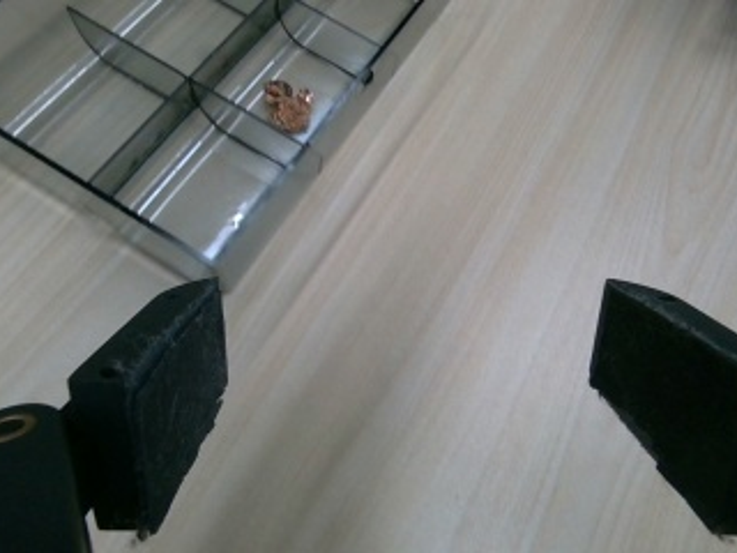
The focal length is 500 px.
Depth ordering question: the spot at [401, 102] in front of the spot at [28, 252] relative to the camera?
no
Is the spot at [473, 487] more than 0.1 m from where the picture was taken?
yes
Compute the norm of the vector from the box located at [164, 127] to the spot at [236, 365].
0.107 m
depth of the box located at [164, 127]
0.211 m
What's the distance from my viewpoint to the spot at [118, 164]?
0.204 m
